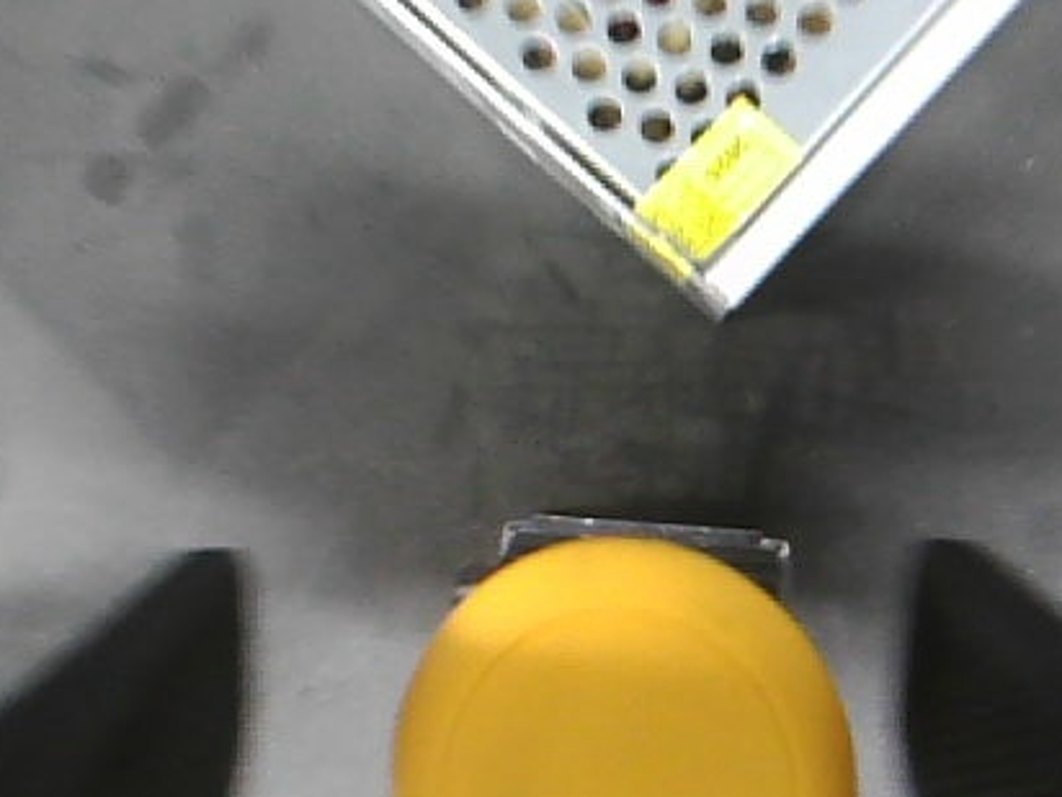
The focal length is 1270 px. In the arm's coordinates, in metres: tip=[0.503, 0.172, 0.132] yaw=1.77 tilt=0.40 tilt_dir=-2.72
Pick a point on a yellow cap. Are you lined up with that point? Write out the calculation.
Yellow cap: at (627, 759)
Going straight down, the gripper lands at: (580, 637)
Offset right in the picture: about 0.005 m
Offset up in the picture: about -0.006 m
Picture right, in the arm's axes = (cos(yaw), sin(yaw)) = (cos(1.77), sin(1.77)) = (-0.198, 0.980)
Picture up, in the arm's axes = (-sin(yaw), cos(yaw)) = (-0.980, -0.198)
Move = offset right * picture right + offset up * picture up = 0.005 * (-0.198, 0.980) + (-0.006) * (-0.980, -0.198) = (0.005, 0.006) m
Target = tip + move = (0.503, 0.172) + (0.005, 0.006) = (0.508, 0.178) m
Distance to move = sqrt(0.005^2 + 0.006^2) = 0.008 m
Lined up (within 0.02 m)? 0.008 < 0.02, so yes
